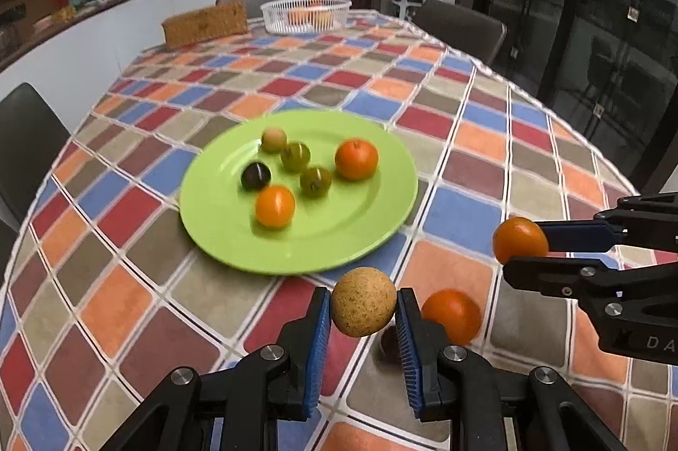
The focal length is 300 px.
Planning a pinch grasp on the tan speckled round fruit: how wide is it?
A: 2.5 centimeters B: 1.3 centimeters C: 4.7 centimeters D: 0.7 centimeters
A
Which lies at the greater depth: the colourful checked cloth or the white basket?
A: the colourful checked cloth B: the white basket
B
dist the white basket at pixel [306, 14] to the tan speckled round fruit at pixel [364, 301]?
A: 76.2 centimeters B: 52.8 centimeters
A
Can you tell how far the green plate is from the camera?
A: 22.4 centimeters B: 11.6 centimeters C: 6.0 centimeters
A
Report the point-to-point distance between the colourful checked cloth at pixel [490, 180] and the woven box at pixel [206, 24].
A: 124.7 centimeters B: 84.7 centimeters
B
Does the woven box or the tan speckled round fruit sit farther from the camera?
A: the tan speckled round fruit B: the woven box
B
